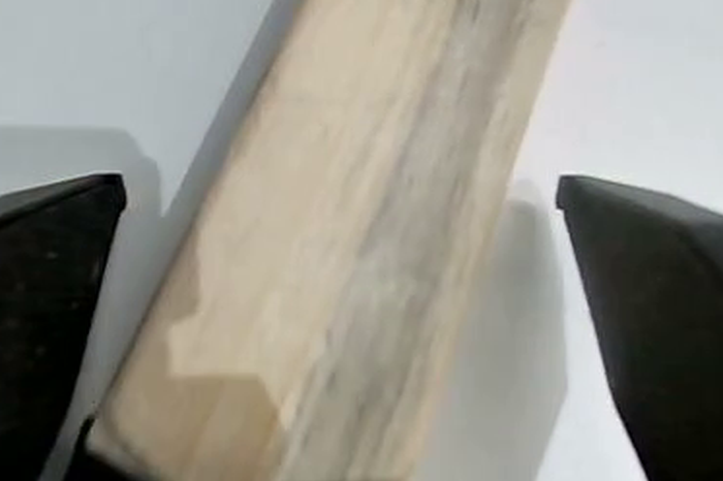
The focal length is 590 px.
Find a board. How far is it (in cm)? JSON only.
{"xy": [272, 396], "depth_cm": 7.7}
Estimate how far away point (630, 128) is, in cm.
12.0
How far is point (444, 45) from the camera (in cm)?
10.1
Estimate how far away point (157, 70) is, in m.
0.119
